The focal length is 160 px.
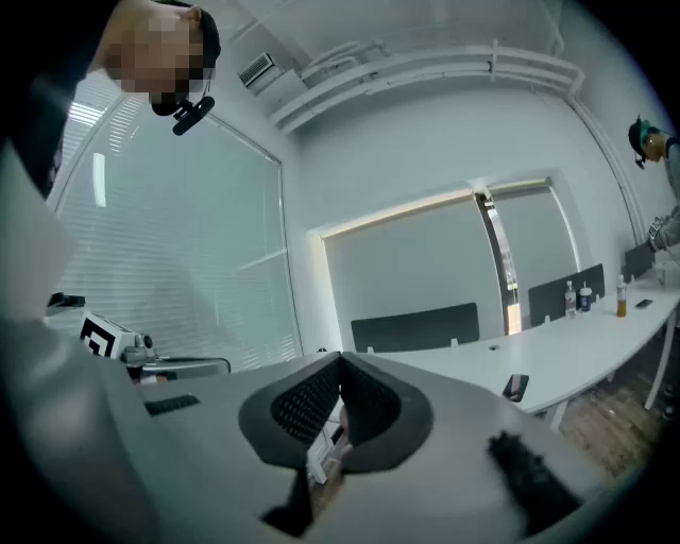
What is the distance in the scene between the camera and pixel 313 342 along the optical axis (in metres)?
1.088

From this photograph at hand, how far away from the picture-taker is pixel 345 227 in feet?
4.586

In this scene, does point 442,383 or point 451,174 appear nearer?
point 442,383

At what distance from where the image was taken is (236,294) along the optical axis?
0.723 meters

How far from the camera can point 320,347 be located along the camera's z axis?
1.118 meters

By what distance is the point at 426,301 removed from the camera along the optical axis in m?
1.085

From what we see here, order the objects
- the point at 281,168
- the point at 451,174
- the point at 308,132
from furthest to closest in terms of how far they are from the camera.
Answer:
the point at 308,132
the point at 281,168
the point at 451,174

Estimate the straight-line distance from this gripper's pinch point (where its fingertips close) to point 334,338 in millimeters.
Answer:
1278

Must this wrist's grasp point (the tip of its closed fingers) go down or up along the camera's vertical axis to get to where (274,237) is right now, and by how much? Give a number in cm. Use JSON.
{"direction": "up", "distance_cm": 27.8}

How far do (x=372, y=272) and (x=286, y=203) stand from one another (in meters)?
0.899

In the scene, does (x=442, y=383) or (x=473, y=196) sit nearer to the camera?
(x=442, y=383)

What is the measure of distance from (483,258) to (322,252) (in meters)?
1.321

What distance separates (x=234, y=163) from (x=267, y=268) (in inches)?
29.17

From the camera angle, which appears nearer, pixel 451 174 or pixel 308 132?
pixel 451 174

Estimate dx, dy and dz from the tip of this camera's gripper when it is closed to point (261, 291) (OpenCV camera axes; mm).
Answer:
(-451, 70, 756)

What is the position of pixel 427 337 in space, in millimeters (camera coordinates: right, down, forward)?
(536, 417, 886)

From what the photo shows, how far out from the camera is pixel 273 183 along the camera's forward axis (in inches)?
43.96

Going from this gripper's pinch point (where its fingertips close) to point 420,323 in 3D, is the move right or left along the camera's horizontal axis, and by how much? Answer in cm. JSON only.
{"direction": "right", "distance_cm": 49.7}

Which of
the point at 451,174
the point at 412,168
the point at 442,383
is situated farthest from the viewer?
the point at 412,168

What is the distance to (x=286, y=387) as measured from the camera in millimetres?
60

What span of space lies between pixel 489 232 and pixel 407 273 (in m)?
0.728

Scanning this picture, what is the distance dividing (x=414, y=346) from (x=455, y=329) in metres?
0.272

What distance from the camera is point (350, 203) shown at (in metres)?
1.261

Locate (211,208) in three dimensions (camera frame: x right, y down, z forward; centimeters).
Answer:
(-67.7, -32.2, 67.3)

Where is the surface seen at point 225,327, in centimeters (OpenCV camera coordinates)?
(-54.3, 27.0, 63.3)

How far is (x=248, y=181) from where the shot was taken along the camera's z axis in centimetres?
90.4

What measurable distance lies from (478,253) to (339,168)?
137.3 centimetres
